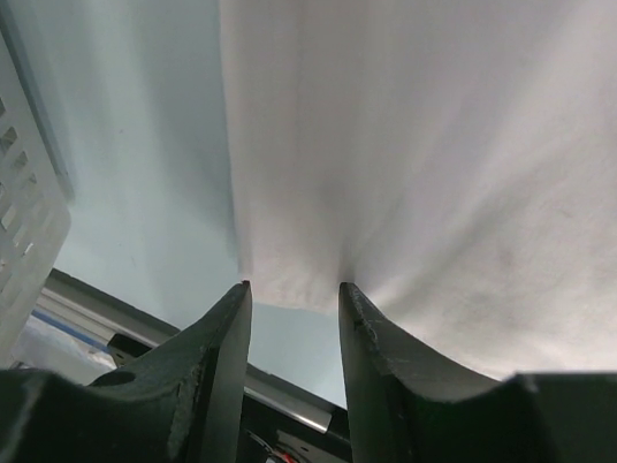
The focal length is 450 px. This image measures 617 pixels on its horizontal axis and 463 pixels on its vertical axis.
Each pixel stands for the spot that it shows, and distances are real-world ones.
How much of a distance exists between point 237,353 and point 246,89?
6.7cm

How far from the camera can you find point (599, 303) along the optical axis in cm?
11.5

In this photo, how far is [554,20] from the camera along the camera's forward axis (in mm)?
75

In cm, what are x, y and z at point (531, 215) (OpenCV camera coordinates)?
(5.2, -0.4, 10.6)

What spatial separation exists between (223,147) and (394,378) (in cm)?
8.6

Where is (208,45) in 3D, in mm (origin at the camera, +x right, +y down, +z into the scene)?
(-24, -45, 108)

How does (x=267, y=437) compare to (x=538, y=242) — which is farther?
(x=267, y=437)

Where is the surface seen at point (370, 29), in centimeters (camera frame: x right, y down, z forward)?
(1.2, -4.0, 8.9)

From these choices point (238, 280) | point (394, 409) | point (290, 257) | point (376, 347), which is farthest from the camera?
point (238, 280)

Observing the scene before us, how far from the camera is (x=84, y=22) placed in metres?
0.12

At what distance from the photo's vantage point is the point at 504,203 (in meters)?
0.11

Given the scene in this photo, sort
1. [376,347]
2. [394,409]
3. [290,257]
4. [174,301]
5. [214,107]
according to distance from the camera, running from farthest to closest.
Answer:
[174,301]
[290,257]
[214,107]
[376,347]
[394,409]

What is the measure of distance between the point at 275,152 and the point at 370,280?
5.1 cm

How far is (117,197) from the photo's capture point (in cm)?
17.6

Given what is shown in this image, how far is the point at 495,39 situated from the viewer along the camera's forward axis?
8.1 centimetres

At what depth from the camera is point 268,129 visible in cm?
11.7

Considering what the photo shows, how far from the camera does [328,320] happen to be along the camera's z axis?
0.18 metres

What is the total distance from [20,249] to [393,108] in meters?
0.13

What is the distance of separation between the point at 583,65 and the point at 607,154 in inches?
0.80

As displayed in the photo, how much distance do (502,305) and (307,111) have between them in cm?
7.8

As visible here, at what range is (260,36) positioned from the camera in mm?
99

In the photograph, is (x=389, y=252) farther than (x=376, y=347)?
Yes

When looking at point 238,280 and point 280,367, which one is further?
point 280,367
